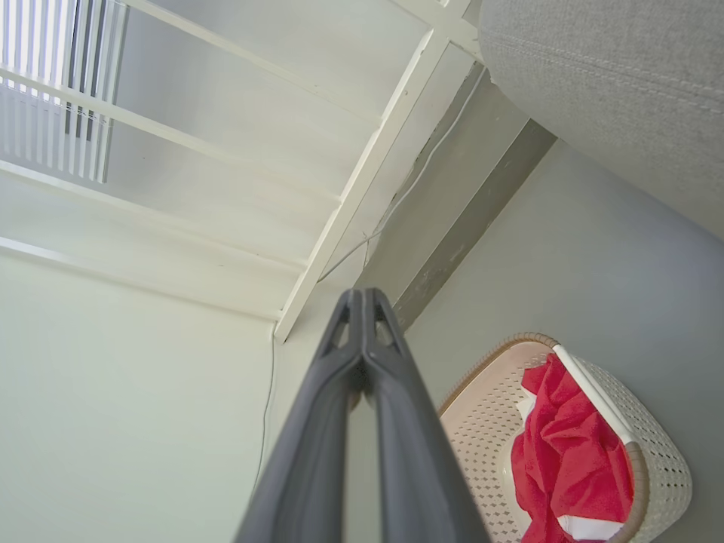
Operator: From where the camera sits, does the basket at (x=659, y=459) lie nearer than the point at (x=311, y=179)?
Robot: Yes
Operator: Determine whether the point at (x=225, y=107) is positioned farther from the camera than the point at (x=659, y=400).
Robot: Yes
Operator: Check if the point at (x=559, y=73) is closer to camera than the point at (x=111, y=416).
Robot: Yes
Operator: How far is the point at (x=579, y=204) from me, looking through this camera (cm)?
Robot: 57.4cm
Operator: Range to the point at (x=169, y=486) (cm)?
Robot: 90.2cm
